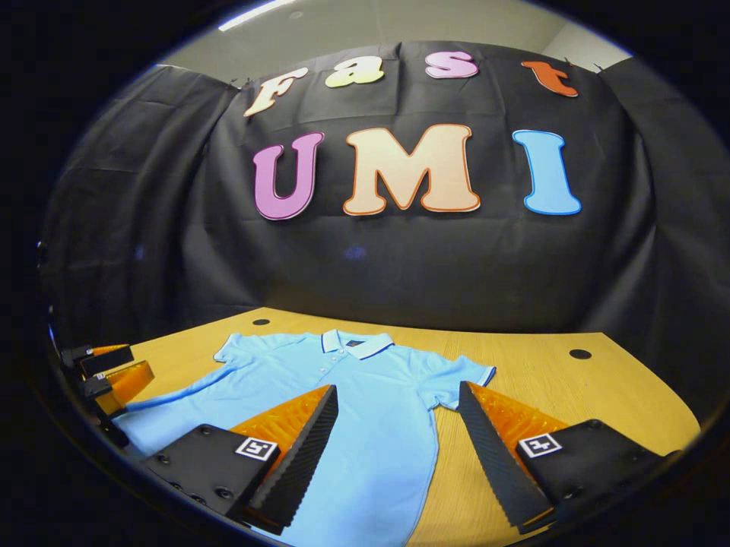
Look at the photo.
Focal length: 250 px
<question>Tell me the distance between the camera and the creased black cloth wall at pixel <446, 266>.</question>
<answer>Approximately 57.5 cm.</answer>
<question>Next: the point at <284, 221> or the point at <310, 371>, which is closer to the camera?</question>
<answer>The nearer one is the point at <310, 371>.</answer>
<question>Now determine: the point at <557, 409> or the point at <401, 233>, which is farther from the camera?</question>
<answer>That would be the point at <401, 233>.</answer>
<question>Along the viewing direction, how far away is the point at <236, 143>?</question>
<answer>Around 74.5 cm.</answer>
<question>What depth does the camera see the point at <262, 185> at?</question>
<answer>71.4 cm or so.</answer>
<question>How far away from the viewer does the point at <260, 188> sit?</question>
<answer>Close to 71.8 cm.</answer>
